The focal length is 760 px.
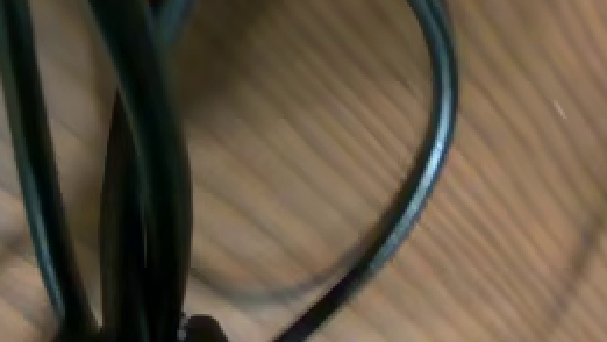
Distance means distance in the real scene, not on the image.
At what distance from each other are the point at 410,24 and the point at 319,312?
6.7 centimetres

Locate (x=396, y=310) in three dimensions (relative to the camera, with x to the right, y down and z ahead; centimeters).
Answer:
(1.9, 3.1, 18.1)

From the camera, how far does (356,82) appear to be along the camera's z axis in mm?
134

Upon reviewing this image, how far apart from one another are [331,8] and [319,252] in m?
0.055

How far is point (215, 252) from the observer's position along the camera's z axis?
144 mm

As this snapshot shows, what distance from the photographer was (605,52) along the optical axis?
158 millimetres

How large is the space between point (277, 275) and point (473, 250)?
4.7cm

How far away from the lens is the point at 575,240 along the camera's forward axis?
0.636 feet

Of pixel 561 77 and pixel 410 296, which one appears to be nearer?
pixel 561 77

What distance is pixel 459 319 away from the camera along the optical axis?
0.193m

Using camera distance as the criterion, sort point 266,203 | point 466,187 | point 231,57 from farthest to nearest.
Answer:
point 466,187 → point 266,203 → point 231,57

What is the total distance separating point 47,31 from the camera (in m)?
0.102

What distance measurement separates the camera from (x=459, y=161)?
0.159 m

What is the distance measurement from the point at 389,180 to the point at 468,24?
0.033 meters

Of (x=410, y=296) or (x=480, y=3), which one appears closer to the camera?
(x=480, y=3)

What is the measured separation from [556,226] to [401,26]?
0.255 ft

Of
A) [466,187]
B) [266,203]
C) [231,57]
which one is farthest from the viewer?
[466,187]

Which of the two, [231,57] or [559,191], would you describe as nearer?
[231,57]

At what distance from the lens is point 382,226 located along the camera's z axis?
0.161 metres

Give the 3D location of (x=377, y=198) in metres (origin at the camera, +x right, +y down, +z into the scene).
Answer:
(0.014, 0.005, 0.155)

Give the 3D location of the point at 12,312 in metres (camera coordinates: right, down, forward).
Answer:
(-0.052, 0.026, 0.131)

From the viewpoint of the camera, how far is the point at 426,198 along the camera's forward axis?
159 millimetres
